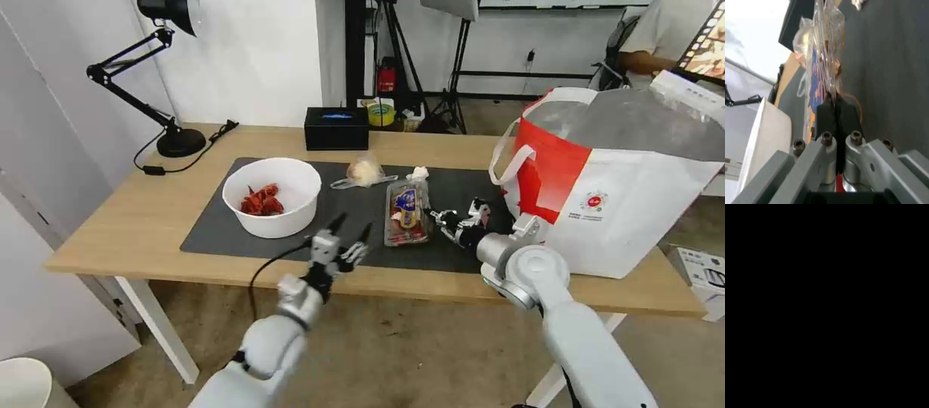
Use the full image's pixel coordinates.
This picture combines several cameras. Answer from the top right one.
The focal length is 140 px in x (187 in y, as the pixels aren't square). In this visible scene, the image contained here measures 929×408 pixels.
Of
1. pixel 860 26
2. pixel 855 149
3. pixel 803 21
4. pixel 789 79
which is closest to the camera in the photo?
pixel 855 149

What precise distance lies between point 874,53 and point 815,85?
0.09m

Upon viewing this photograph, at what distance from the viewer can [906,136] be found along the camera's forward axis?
130 mm

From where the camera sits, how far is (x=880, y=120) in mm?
158

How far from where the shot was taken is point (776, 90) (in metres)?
0.82

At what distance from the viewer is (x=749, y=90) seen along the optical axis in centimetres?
102.7

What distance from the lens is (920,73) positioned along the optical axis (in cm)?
13.4

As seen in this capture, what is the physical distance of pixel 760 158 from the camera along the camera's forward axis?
30.1 cm

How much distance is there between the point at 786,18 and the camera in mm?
481

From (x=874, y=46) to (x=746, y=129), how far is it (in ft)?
3.79

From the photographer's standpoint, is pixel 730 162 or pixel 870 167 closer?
pixel 870 167

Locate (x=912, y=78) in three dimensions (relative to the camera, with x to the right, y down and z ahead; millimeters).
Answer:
(84, -17, 139)

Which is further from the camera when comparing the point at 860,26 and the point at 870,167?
the point at 860,26

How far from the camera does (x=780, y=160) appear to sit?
7.5 cm

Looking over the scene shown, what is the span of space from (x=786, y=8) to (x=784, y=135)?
17.99 inches

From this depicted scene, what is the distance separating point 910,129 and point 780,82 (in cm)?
74.4

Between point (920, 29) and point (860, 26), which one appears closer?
point (920, 29)

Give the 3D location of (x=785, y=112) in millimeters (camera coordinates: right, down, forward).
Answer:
(-156, 29, 512)

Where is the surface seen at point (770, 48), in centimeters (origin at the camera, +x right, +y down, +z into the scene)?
(-32.3, -23.2, 77.4)

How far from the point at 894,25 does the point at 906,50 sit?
38 mm

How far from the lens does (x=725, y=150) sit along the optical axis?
931 mm

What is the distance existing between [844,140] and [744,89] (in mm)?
1118

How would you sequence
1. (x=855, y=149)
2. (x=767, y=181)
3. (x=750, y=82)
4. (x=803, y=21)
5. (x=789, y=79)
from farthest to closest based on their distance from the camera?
(x=750, y=82) > (x=789, y=79) > (x=803, y=21) > (x=855, y=149) > (x=767, y=181)
